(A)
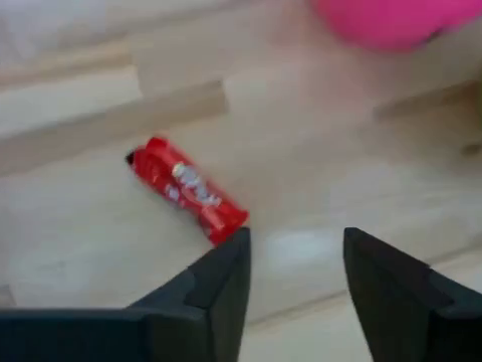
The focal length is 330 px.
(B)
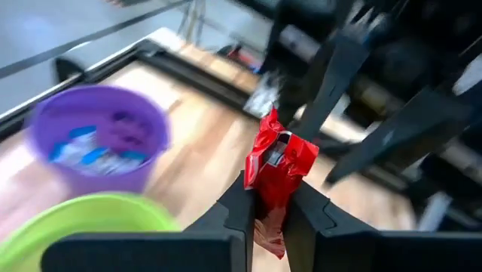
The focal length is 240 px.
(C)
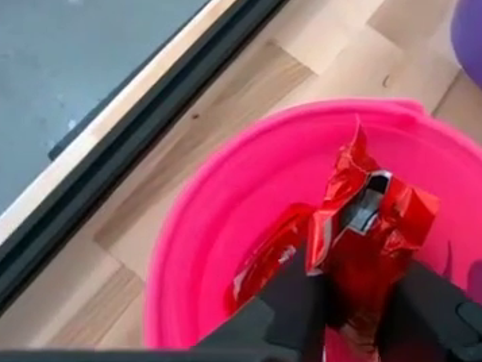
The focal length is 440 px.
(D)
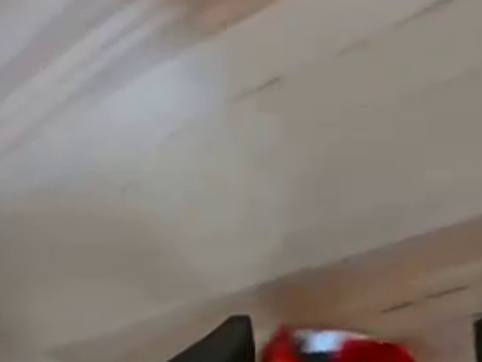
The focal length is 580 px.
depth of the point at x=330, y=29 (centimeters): 8.3
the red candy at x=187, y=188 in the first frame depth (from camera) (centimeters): 20.7
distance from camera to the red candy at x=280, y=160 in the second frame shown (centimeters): 8.1
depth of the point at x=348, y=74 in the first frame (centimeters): 21.9
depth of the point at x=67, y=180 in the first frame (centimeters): 22.0
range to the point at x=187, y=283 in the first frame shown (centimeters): 6.8
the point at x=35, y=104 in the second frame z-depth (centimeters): 38.7
